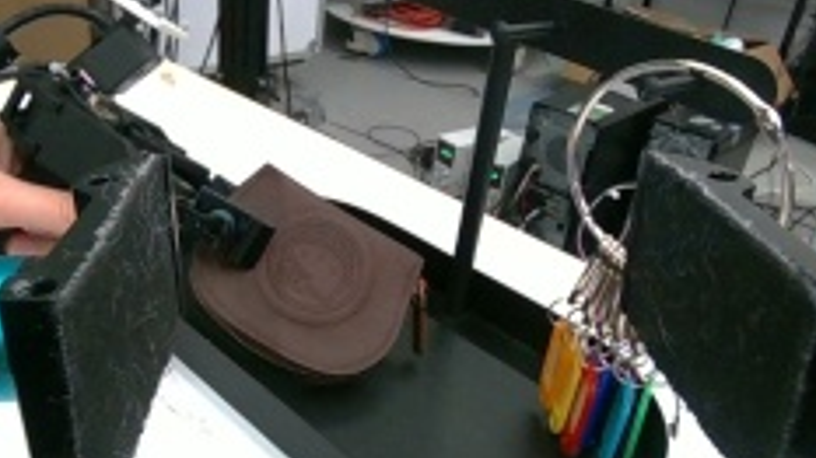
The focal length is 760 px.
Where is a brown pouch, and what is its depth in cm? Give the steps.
Location: (313, 309)
Opposite edges: (260, 354), (346, 214)
Size in pixels = sqrt((346 - 260)^2 + (354 - 214)^2) = 164 px
Actual size: about 8.3 cm
Distance = focal length * actual size / size in pixels = 760 * 8.3 / 164 = 38.5 cm
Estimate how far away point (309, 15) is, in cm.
263.4
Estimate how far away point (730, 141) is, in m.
1.647
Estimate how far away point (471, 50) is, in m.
3.123
